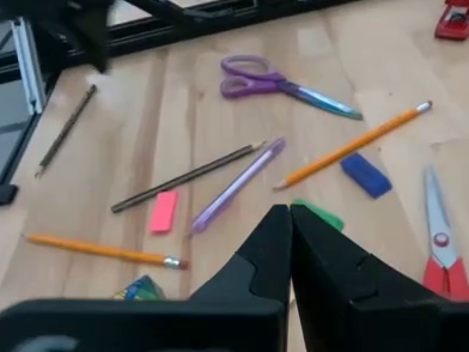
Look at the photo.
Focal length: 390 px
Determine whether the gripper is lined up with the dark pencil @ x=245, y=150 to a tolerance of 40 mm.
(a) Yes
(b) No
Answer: b
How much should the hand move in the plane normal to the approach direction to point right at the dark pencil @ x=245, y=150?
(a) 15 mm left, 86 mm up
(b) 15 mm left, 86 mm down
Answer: b
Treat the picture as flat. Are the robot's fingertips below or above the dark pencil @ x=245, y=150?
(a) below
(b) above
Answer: a
